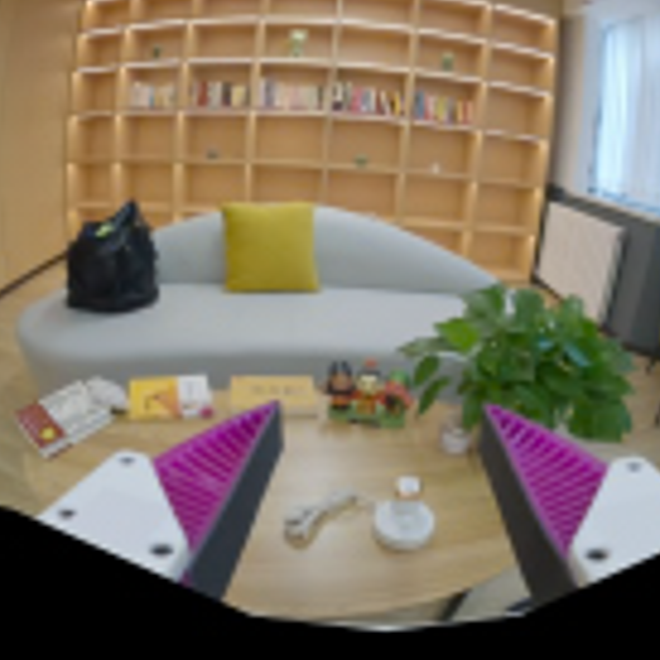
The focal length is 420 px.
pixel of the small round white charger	(407, 517)
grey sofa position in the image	(257, 301)
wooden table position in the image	(354, 594)
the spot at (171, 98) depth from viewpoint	2.67 m
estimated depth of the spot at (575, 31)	2.23 m
